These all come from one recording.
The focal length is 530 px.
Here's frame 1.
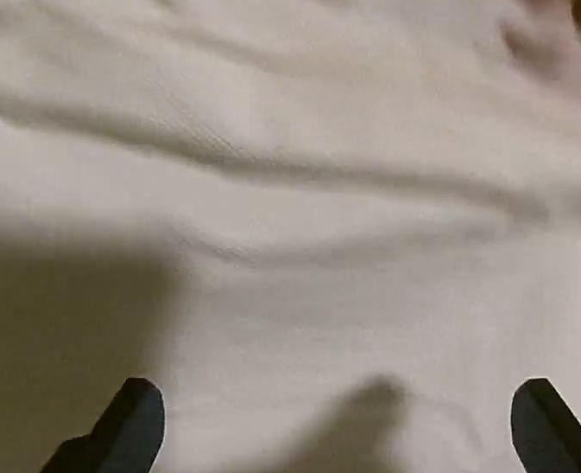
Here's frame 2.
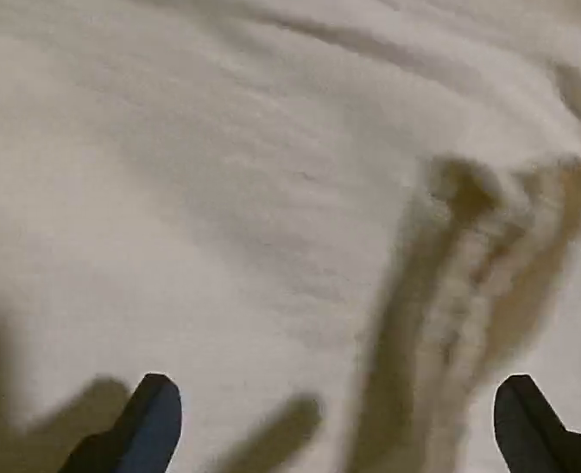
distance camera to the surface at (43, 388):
0.125 metres
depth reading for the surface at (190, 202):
0.145 metres
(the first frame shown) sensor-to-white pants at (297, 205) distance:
0.153 metres
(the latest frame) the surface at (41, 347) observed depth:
0.127 metres
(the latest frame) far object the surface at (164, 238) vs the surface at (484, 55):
the surface at (484, 55)
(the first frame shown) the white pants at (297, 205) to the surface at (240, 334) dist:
0.041 metres
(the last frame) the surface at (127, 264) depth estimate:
0.138 metres
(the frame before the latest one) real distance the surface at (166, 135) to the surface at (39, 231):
0.045 metres
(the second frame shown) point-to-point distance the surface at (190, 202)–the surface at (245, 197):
0.016 metres
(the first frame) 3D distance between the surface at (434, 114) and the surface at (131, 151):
0.090 metres
